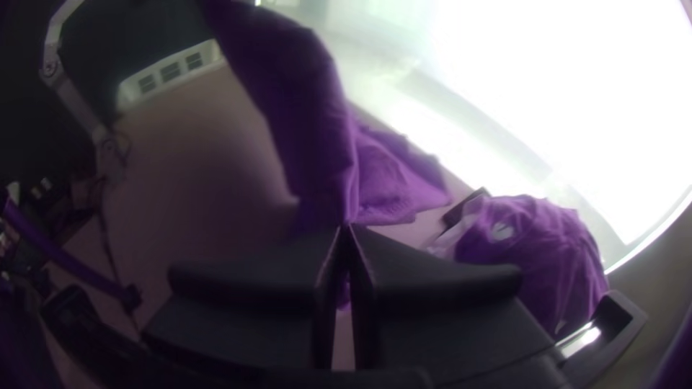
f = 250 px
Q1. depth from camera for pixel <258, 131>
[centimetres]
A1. About 59.9 centimetres

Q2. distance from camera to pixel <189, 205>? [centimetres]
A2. About 43.6 centimetres

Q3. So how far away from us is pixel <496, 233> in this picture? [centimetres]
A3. About 29.0 centimetres

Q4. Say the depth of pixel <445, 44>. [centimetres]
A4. About 55.3 centimetres

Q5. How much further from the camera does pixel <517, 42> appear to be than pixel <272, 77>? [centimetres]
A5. About 28.3 centimetres

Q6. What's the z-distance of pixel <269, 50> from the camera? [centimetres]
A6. About 13.0 centimetres

